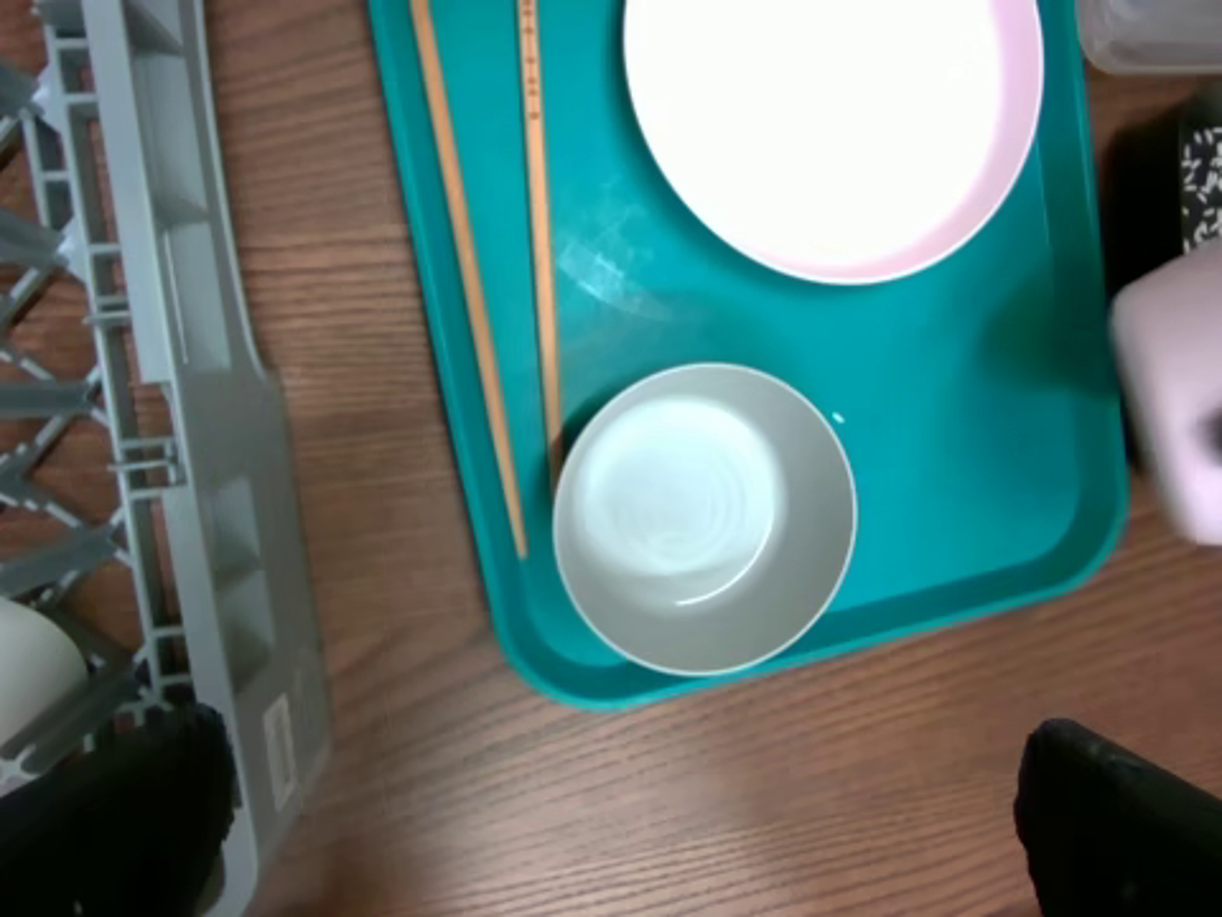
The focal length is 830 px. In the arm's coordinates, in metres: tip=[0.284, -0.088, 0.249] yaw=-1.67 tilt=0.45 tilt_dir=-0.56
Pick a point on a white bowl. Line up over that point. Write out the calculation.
White bowl: at (838, 113)
Spot straight below the gripper: (498, 507)
Gap right in the image ≈ 0.145 m
Gap up in the image ≈ 0.169 m
Image right, in the arm's axes = (cos(yaw), sin(yaw)) = (cos(-1.67), sin(-1.67)) = (-0.099, -0.995)
Image up, in the arm's axes = (-sin(yaw), cos(yaw)) = (0.995, -0.099)
Move = gap right × image right + gap up × image up = 0.145 × (-0.099, -0.995) + 0.169 × (0.995, -0.099) = (0.154, -0.161) m
New position = tip + move = (0.284, -0.088) + (0.154, -0.161) = (0.438, -0.249) m
Length of the move = √(0.154² + (-0.161)²) = 0.223 m
Lined up before moving (within 0.02 m)? 0.223 ≥ 0.02, so no
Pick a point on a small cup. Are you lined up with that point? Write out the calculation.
Small cup: at (709, 497)
Spot straight below the gripper: (498, 507)
Gap right in the image ≈ 0.090 m
Gap up in the image ≈ 0.003 m
Image right, in the arm's axes = (cos(yaw), sin(yaw)) = (cos(-1.67), sin(-1.67)) = (-0.099, -0.995)
Image up, in the arm's axes = (-sin(yaw), cos(yaw)) = (0.995, -0.099)
Move = gap right × image right + gap up × image up = 0.090 × (-0.099, -0.995) + 0.003 × (0.995, -0.099) = (-0.006, -0.090) m
New position = tip + move = (0.284, -0.088) + (-0.006, -0.090) = (0.278, -0.178) m
Length of the move = √((-0.006)² + (-0.090)²) = 0.090 m
Lined up (within 0.02 m)? 0.090 ≥ 0.02, so no
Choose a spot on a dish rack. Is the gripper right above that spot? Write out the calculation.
Dish rack: at (120, 230)
Spot straight below the gripper: (498, 507)
Gap right in the image ≈ -0.106 m
Gap up in the image ≈ 0.087 m
Image right, in the arm's axes = (cos(yaw), sin(yaw)) = (cos(-1.67), sin(-1.67)) = (-0.099, -0.995)
Image up, in the arm's axes = (-sin(yaw), cos(yaw)) = (0.995, -0.099)
Move = gap right × image right + gap up × image up = -0.106 × (-0.099, -0.995) + 0.087 × (0.995, -0.099) = (0.097, 0.097) m
New position = tip + move = (0.284, -0.088) + (0.097, 0.097) = (0.381, 0.009) m
Length of the move = √(0.097² + 0.097²) = 0.137 m
Lined up (within 0.02 m)? 0.137 ≥ 0.02, so no
